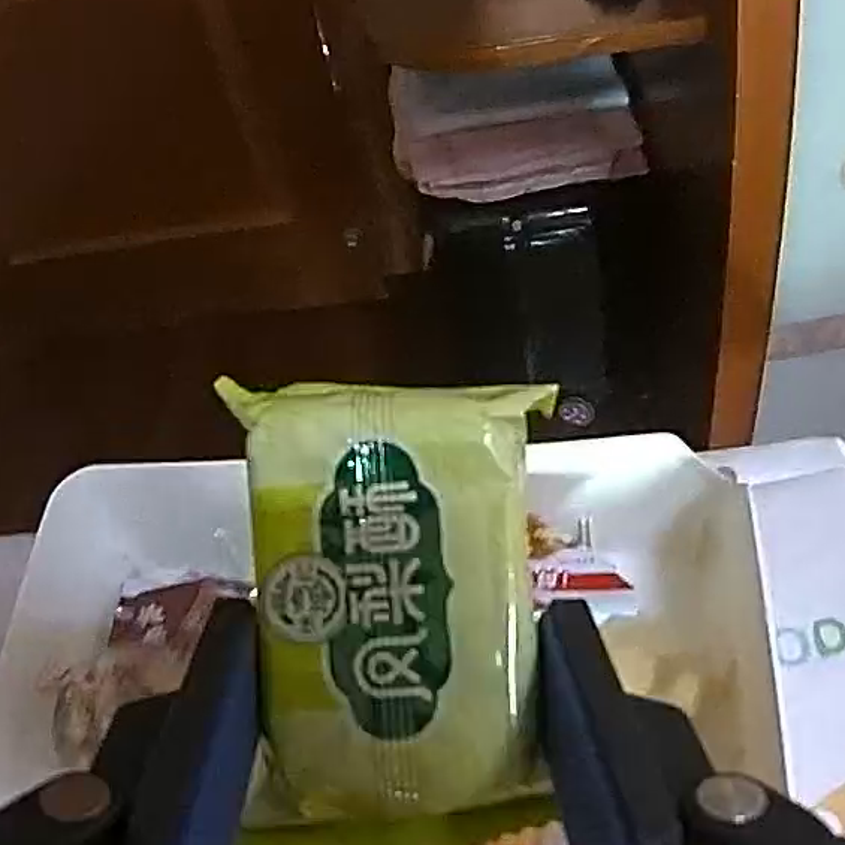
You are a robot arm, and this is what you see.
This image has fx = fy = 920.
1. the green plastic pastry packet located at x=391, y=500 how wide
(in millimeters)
Close to 35mm.
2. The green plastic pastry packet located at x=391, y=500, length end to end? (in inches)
2.2in, roughly.
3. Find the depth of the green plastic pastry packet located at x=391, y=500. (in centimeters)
Looks like 11.7cm.
